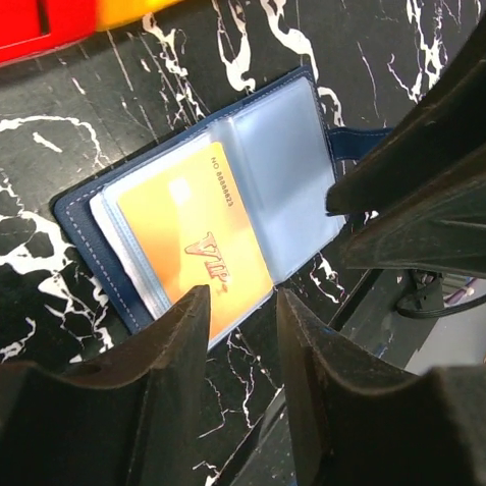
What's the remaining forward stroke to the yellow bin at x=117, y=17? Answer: Roughly 1.9 in.
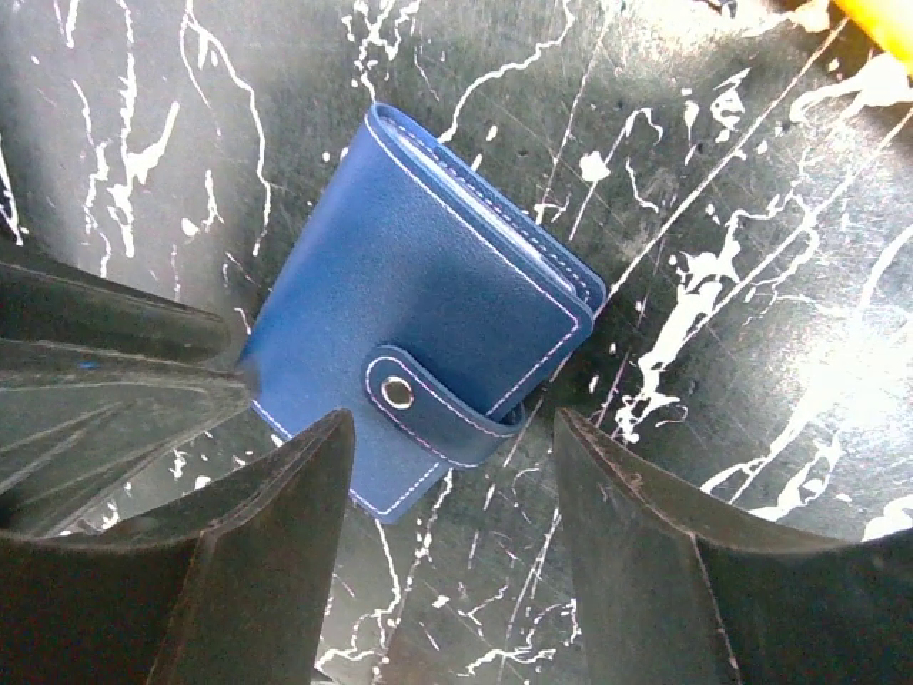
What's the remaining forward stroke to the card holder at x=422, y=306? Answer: Roughly 0.7 in.
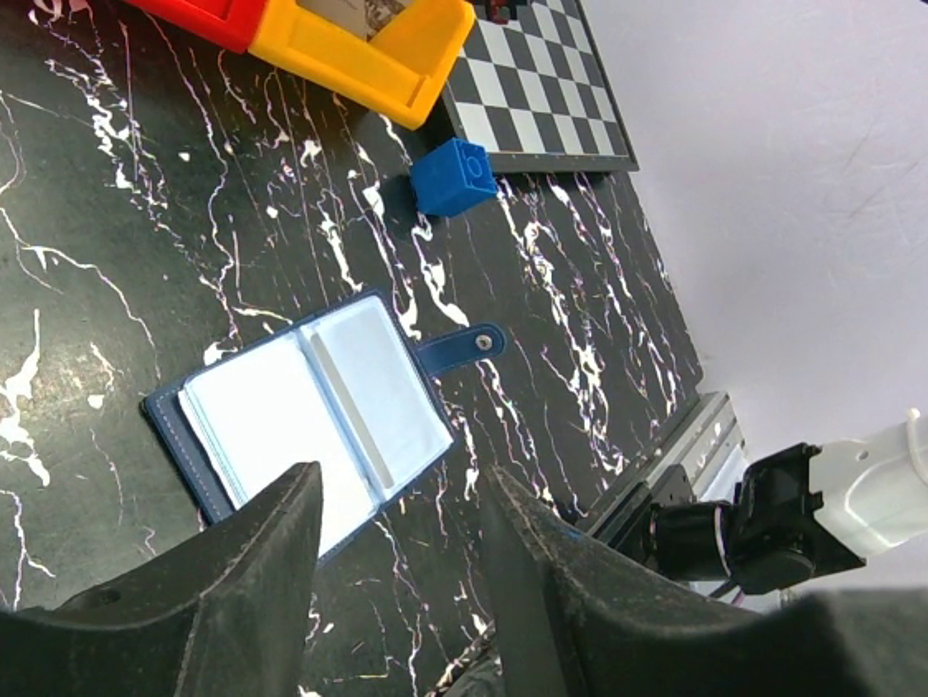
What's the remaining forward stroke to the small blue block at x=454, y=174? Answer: Roughly 10.7 in.
